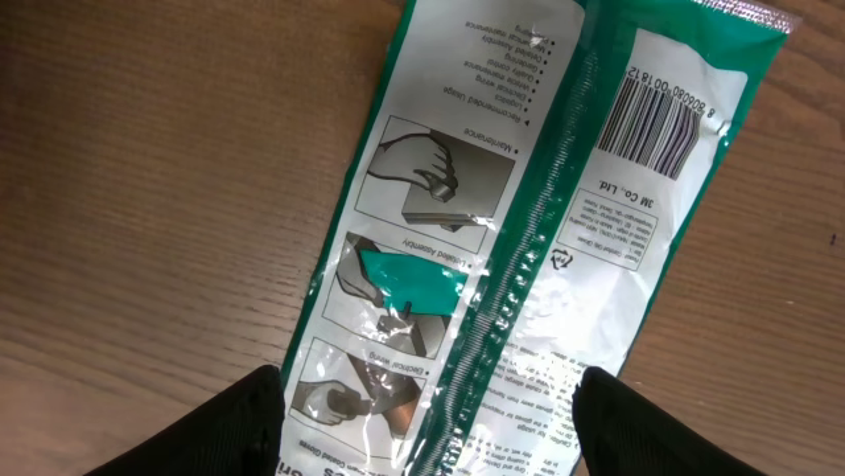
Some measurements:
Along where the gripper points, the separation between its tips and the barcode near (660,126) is 8.8 cm.
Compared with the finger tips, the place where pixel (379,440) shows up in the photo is lower.
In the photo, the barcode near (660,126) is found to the right of the gripper.
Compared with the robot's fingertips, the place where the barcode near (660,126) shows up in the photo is higher.
